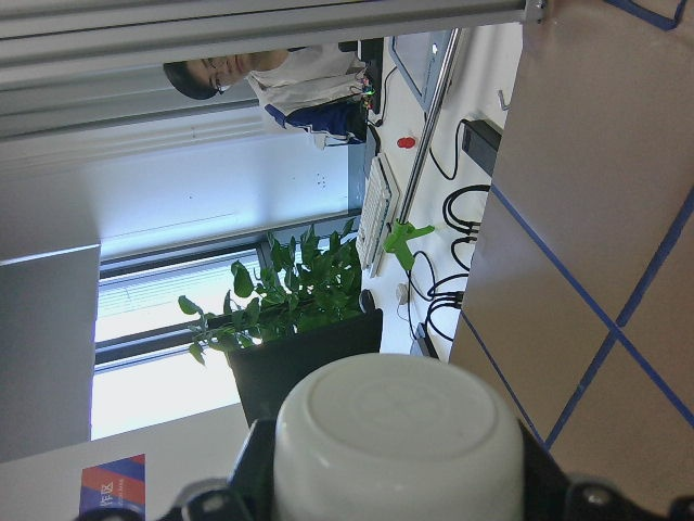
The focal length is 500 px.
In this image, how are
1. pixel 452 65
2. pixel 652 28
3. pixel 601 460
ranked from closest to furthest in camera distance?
pixel 652 28 < pixel 601 460 < pixel 452 65

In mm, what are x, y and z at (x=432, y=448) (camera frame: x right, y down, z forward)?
(17, 39, 105)

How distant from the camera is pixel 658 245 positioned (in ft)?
1.32

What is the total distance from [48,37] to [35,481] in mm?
2802

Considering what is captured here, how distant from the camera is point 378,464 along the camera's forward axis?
101 millimetres

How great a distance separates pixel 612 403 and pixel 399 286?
0.81m

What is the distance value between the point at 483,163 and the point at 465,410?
0.66 metres

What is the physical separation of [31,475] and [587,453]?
2808 mm

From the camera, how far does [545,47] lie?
1.564 feet

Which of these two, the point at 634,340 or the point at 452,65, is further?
the point at 452,65

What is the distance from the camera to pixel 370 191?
4.279 feet

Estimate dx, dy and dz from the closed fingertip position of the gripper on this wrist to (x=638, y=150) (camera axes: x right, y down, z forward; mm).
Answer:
(219, -145, 241)

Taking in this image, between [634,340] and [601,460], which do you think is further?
[601,460]

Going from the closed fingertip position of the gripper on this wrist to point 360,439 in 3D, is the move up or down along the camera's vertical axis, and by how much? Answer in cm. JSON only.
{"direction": "up", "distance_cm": 2.0}

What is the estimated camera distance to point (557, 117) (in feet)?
1.59

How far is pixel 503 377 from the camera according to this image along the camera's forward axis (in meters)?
0.71

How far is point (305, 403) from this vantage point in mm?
120

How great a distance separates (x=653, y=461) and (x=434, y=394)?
1.466ft

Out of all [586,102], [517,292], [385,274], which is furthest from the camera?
[385,274]

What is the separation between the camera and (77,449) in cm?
259.6

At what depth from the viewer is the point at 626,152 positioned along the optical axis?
0.41 meters

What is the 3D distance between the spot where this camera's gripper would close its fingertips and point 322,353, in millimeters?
907

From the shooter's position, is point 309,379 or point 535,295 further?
point 535,295

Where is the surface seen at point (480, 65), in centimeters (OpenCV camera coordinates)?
(19.1, -28.3, 73.2)

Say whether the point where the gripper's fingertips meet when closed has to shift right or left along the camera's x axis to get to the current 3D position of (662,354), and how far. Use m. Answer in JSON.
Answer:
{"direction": "right", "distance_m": 0.251}

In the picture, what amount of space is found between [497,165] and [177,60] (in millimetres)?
379

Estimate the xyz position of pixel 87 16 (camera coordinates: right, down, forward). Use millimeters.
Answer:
(-183, -171, 351)
